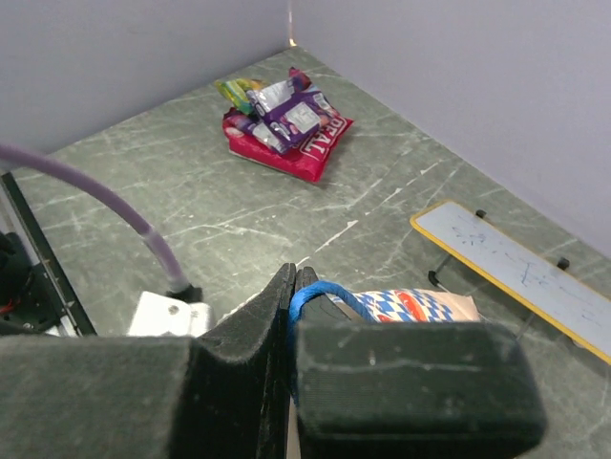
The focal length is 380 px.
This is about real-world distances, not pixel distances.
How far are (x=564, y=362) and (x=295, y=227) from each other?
1.473 feet

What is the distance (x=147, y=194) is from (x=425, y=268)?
0.50 m

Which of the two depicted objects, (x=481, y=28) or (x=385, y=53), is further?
(x=385, y=53)

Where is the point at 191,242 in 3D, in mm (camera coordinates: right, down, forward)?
(-202, 26, 624)

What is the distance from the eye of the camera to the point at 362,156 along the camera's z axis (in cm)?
74.8

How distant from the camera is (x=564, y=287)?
524 mm

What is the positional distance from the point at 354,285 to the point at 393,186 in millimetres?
221

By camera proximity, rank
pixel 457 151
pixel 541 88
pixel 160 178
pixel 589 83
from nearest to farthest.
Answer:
pixel 589 83, pixel 541 88, pixel 160 178, pixel 457 151

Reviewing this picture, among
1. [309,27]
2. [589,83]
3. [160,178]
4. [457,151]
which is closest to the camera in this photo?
[589,83]

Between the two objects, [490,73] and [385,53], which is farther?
[385,53]

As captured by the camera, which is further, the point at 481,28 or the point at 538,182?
the point at 538,182

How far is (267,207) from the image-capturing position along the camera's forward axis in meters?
0.67

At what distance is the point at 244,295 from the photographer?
0.57 m

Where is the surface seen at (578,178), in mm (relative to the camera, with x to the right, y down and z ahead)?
(432, -79, 604)

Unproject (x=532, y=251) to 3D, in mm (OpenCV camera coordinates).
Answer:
(372, 43, 631)

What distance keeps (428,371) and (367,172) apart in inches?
27.60

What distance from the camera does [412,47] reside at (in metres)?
0.71

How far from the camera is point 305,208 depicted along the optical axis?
2.194ft

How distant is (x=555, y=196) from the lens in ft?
2.13

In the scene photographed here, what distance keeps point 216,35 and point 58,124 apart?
0.38m

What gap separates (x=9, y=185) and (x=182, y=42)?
442 millimetres

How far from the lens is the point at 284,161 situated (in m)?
0.68

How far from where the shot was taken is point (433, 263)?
0.61 m
